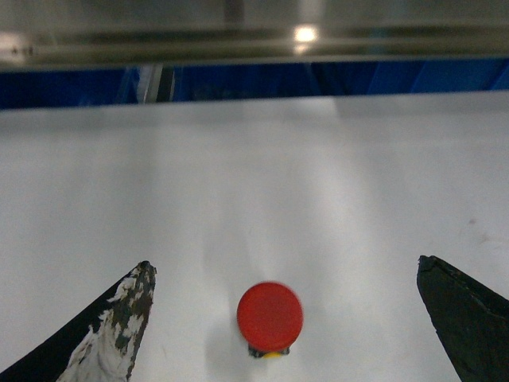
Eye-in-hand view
Robot self-check: advance 80 millimetres in gripper direction; still short of the round red mushroom-cap pushbutton at pixel <269, 310>? No
Need the left-right offset of the round red mushroom-cap pushbutton at pixel <269, 310> wrt the fingertips. Left: 5 millimetres
